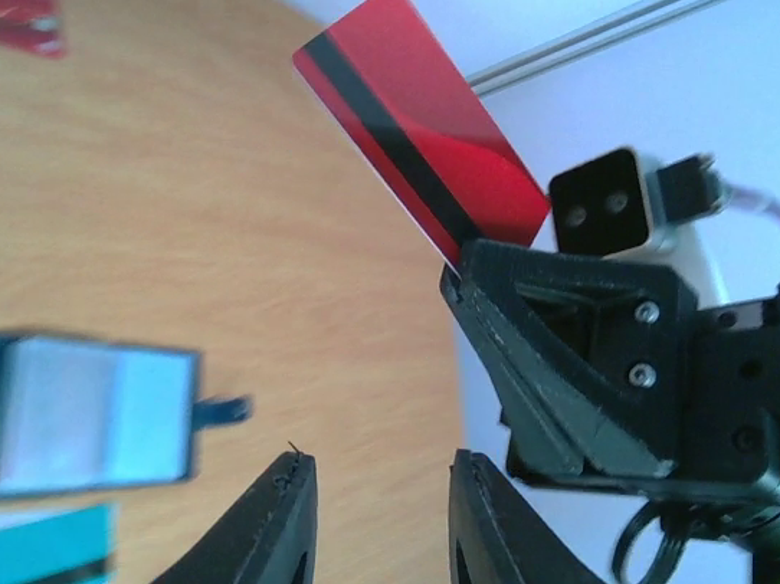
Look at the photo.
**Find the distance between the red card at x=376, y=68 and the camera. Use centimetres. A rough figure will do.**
Approximately 15 centimetres

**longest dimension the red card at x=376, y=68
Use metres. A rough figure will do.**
Approximately 0.07 metres

